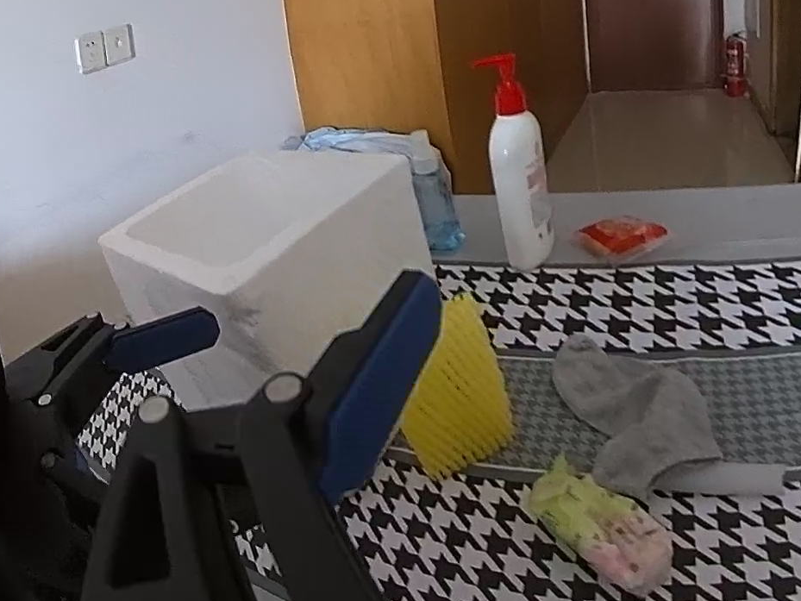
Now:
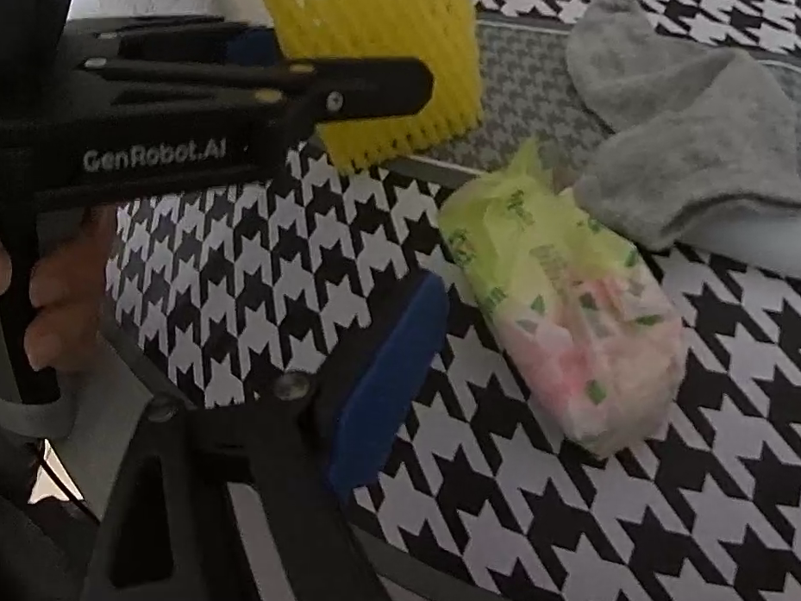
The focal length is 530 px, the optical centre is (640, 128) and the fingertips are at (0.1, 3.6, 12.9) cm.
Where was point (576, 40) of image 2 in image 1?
[560, 373]
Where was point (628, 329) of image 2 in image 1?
[641, 538]
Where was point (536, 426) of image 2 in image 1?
[605, 591]
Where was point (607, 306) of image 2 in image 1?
[629, 530]
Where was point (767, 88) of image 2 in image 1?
[687, 393]
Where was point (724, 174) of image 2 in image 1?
[671, 455]
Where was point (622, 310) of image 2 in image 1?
[636, 531]
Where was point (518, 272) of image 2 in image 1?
[581, 524]
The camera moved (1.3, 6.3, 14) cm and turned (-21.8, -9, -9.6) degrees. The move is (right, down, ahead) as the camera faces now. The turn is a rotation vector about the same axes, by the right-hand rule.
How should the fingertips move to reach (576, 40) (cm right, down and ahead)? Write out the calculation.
Same point in image 1: (560, 373)
Lens distortion: too large to triangulate
Estimated depth ≈ 23.2 cm
Right of the camera = (x - centre x) * depth / focal length = (576 - 640) * 23.2 / 530 = -2.8 cm
Down from the camera = (y - centre y) * depth / focal length = (40 - 128) * 23.2 / 530 = -3.9 cm
Offset = (right, down, depth) - fingertips = (-2.8, -3.9, 23.2) - (0.1, 3.6, 12.9) = (-2.9, -7.5, 10.3) cm
Between the fingers? no
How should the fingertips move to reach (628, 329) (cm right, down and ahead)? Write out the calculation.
Same point in image 1: (641, 538)
Lens distortion: too large to triangulate
Estimated depth ≈ 11.5 cm
Right of the camera ≈ -0.3 cm
Down from the camera ≈ 4.6 cm
Offset = (right, down, depth) - fingertips = (-0.3, 4.6, 11.5) - (0.1, 3.6, 12.9) = (-0.4, 1.0, -1.4) cm
Between the fingers? yes
